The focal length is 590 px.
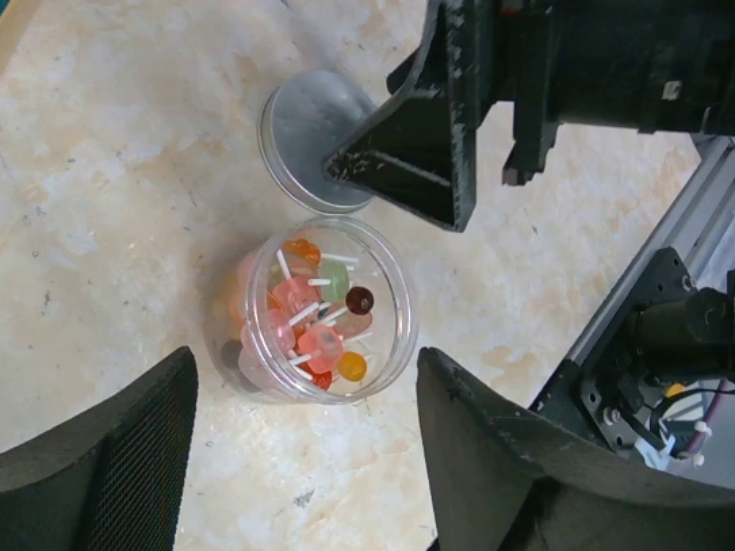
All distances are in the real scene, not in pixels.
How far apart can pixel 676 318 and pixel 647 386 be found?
59mm

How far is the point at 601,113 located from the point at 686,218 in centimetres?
40.7

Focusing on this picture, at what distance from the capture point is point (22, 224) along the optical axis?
0.24 meters

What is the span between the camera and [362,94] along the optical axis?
0.36 meters

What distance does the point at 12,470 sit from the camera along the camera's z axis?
6.8 cm

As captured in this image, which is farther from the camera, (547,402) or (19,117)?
(547,402)

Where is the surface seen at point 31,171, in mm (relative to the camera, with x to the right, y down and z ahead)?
(-148, -46, 243)

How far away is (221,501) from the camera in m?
0.27

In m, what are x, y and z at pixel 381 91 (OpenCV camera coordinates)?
(0.008, -0.118, 0.380)

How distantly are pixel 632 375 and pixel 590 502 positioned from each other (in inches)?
17.37

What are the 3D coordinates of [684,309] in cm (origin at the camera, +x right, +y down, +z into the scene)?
(23.0, 2.5, 45.1)

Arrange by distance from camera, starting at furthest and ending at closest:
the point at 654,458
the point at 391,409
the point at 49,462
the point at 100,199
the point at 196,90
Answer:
the point at 654,458 > the point at 391,409 > the point at 196,90 > the point at 100,199 > the point at 49,462

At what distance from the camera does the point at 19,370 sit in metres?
0.23

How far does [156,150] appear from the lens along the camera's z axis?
0.919 ft

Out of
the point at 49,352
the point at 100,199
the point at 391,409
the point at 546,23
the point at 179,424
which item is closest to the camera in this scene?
the point at 179,424

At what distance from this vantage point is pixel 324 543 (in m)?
0.30

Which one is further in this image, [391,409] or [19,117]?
[391,409]

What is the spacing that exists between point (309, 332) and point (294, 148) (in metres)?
0.11

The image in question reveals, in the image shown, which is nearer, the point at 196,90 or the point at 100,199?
the point at 100,199

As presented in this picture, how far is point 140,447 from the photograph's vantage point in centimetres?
9.2

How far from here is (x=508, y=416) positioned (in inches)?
3.97

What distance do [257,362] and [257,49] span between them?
0.593ft

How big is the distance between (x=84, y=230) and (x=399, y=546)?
0.770 feet
